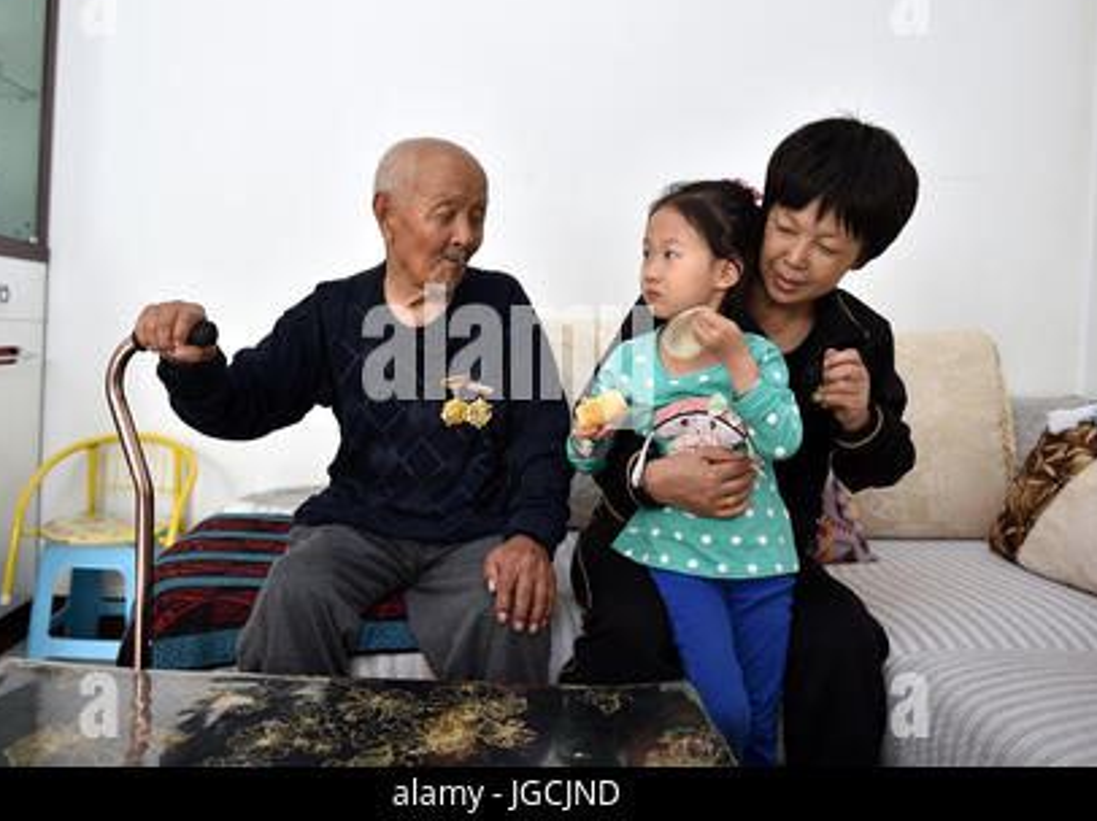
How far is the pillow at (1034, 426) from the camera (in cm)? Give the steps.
Endpoints: (1015, 466), (1088, 397)
True size: about 26.0 cm
Apparent size = sqrt((1088 - 1015)^2 + (466 - 397)^2) = 100 px
Focal length: about 840 px
Depth = focal length * true size / apparent size = 840 * 26.0 / 100 = 218.4 cm
